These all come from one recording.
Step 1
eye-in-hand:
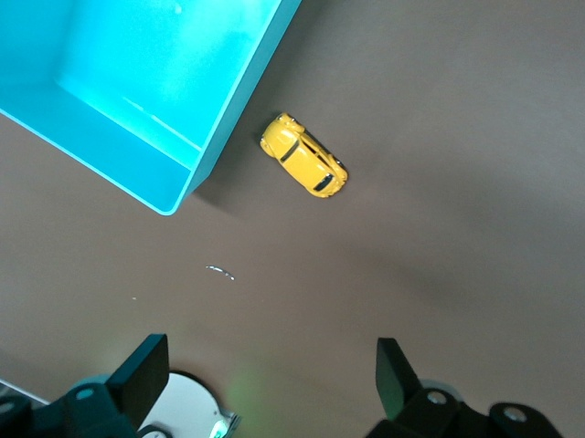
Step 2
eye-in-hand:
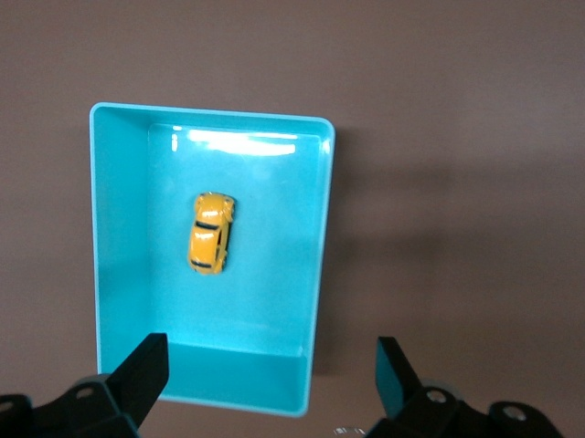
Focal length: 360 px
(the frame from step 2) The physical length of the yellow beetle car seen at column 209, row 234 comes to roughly 0.103m.
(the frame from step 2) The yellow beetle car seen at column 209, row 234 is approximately 0.045m in width.
